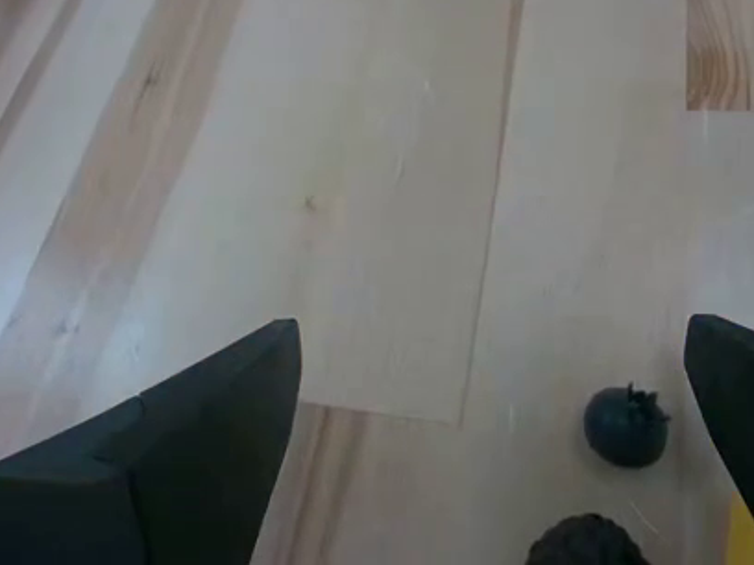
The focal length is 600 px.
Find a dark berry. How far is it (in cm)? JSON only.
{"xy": [625, 423], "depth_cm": 11.2}
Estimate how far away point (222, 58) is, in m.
0.193
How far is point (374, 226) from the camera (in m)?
0.153
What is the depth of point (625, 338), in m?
0.127
